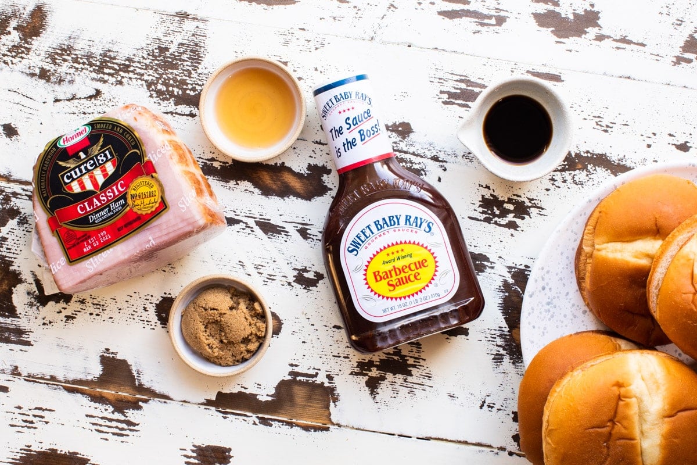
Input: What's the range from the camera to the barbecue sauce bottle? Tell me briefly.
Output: Estimated at 49.4 centimeters.
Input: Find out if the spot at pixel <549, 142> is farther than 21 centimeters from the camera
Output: Yes
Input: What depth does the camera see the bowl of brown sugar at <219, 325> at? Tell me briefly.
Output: Its depth is about 50.7 centimeters.
